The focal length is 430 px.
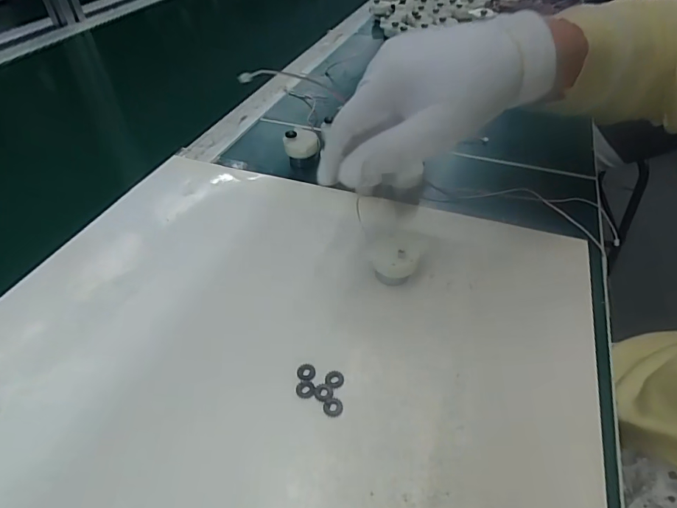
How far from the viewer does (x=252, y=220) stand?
1.157ft

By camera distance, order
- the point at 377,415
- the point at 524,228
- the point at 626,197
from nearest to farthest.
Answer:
the point at 377,415 < the point at 524,228 < the point at 626,197

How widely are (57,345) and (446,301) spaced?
25.3 centimetres

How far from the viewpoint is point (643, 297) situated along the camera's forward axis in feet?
4.114

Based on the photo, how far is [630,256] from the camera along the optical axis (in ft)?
4.015

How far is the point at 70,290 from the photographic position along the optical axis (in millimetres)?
299

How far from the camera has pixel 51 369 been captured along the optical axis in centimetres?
26.0

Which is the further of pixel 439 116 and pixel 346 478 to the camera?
pixel 439 116

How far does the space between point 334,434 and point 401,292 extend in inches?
4.32

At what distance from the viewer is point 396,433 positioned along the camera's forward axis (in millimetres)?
228

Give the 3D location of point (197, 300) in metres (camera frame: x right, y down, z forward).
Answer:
(-0.097, 0.032, 0.294)

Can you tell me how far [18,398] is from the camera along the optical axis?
0.247 metres

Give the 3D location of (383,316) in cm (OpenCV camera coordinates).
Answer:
(3.0, 4.2, 28.2)

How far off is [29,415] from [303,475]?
15.9cm

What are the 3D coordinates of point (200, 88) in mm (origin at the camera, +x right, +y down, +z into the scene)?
(-330, -394, 1021)

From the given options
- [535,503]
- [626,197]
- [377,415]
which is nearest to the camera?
[535,503]

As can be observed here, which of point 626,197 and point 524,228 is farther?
point 626,197

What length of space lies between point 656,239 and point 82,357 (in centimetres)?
140.1

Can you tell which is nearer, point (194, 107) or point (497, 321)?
point (497, 321)

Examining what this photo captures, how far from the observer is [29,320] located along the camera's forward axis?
0.929 ft

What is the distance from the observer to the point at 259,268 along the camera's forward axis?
0.314 meters

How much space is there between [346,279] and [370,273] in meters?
0.018

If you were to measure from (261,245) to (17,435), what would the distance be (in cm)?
18.5
